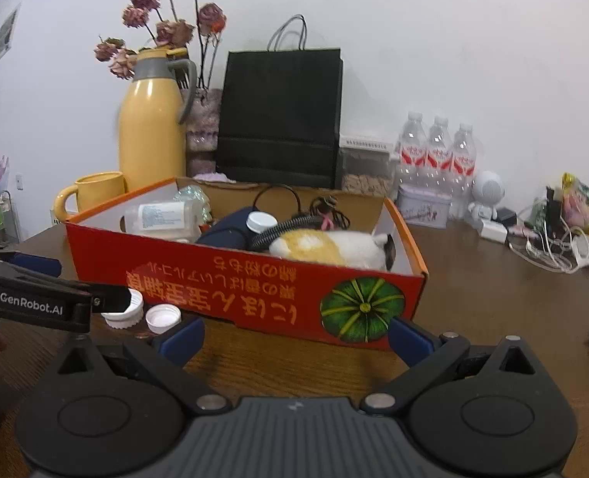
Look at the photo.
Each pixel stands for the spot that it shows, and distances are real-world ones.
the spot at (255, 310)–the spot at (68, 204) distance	1159 millimeters
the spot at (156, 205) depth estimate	289 millimeters
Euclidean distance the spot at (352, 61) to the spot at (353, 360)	615 millimeters
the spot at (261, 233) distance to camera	265 millimeters
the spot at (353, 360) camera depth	193 millimeters
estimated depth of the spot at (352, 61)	554 millimeters
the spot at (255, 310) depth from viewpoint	206 millimeters
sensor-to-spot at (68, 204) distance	910 millimeters
